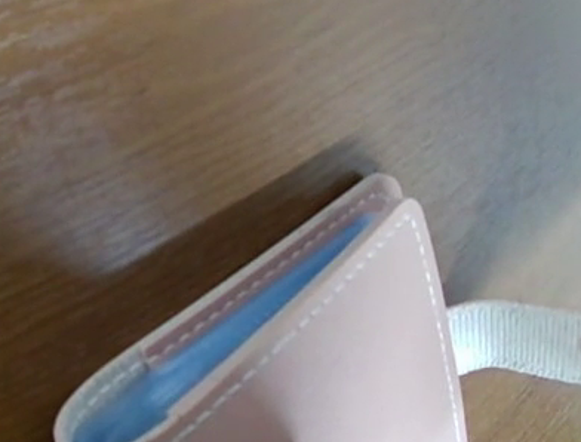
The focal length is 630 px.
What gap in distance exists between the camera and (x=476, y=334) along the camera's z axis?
0.144 m

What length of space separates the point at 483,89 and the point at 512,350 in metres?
0.062

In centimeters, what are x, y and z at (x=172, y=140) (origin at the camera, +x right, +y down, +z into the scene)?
(-1.7, -1.2, 9.1)

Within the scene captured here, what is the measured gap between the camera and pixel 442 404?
0.400ft

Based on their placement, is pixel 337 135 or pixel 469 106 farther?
pixel 469 106

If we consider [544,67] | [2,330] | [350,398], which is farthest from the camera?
[544,67]

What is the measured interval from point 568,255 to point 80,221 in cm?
15.6

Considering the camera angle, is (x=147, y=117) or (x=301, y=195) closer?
(x=147, y=117)

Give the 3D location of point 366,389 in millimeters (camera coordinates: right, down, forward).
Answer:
(13, 28, 103)

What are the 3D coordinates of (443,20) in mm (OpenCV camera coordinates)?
(34, -42, 127)

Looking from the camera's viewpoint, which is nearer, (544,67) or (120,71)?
(120,71)

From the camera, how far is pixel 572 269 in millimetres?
189

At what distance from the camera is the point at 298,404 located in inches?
3.60

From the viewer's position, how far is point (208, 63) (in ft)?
0.303

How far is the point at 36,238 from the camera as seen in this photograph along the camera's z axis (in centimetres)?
8.0

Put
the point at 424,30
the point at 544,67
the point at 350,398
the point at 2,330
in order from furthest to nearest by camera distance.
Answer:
the point at 544,67
the point at 424,30
the point at 350,398
the point at 2,330

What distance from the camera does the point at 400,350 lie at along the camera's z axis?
0.109m

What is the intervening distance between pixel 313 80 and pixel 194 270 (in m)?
0.038

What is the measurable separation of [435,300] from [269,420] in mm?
43

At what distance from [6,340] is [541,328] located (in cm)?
11.2

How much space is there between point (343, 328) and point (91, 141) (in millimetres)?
47

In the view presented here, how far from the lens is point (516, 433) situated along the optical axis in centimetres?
18.5

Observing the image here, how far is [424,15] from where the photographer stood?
12.2 cm
